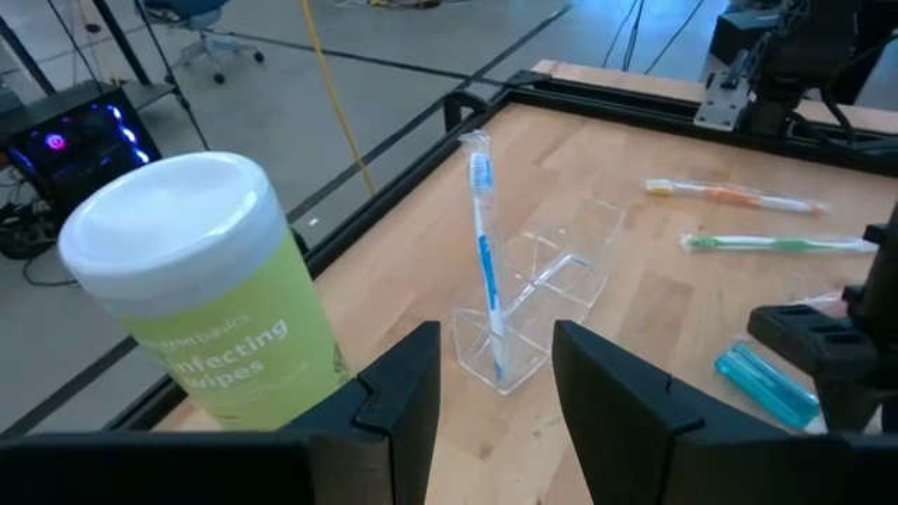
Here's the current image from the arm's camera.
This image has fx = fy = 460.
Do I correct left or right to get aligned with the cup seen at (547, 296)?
right

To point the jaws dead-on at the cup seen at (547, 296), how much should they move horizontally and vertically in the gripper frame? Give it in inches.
right by 3.2, down by 5.2

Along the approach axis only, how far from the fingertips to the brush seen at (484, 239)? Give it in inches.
9.5

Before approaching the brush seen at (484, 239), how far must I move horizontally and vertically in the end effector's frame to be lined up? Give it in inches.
right by 0.6, down by 2.1

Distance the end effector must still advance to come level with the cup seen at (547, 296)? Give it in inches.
12.1

